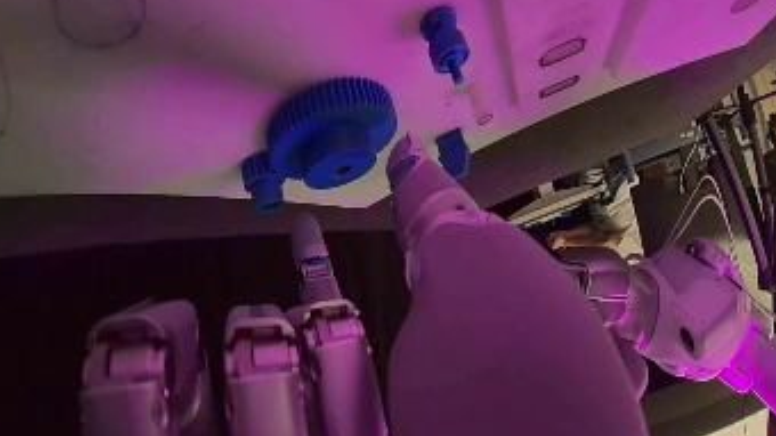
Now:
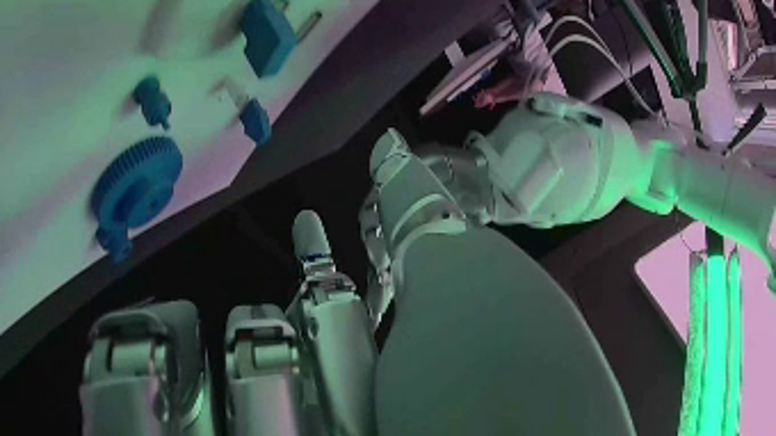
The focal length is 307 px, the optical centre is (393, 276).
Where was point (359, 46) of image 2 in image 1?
[535, 138]
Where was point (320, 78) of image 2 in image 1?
[494, 150]
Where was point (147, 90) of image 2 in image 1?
[442, 21]
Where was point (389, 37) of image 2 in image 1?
[555, 142]
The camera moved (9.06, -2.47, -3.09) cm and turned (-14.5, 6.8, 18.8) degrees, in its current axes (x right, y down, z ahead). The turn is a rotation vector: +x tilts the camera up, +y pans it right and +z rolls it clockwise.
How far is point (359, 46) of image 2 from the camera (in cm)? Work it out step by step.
In image 1: (535, 138)
Lens distortion: too large to triangulate
Depth ~ 27.5 cm
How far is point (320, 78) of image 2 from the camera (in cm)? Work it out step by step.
In image 1: (494, 150)
Lens distortion: too large to triangulate
Depth ~ 27.6 cm
